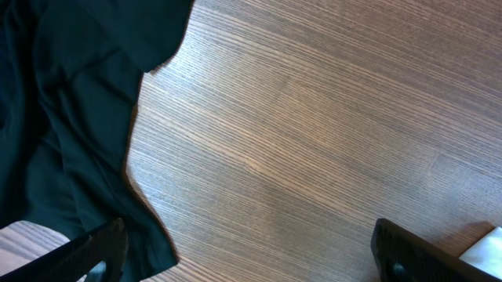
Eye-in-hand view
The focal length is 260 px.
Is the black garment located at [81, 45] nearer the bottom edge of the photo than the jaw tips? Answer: no
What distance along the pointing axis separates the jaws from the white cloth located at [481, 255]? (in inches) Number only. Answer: 4.3
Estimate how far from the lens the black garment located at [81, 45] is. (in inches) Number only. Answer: 9.3
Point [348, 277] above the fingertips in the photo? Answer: no
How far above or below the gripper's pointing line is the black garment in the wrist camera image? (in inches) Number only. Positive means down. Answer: -1.9
